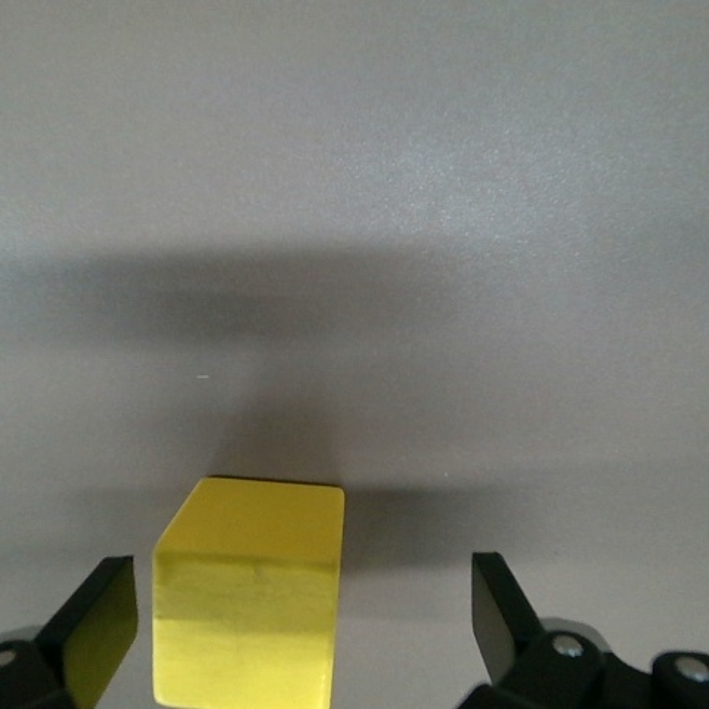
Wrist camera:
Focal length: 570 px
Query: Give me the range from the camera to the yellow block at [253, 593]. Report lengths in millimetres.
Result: 148
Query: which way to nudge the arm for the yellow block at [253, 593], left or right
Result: left
